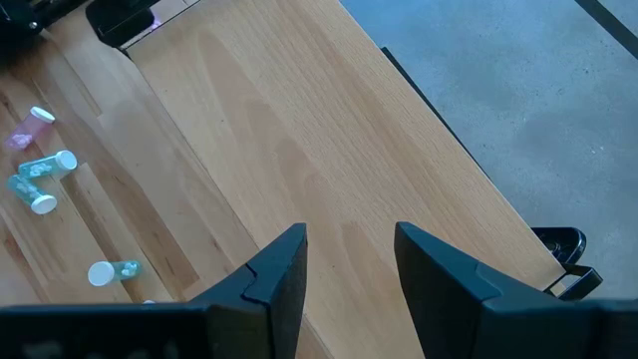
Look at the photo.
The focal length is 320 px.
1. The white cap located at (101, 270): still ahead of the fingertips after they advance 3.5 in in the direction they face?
Yes
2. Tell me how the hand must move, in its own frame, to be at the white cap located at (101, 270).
Left by 10.4 in, then down by 6.6 in, then forward by 8.2 in
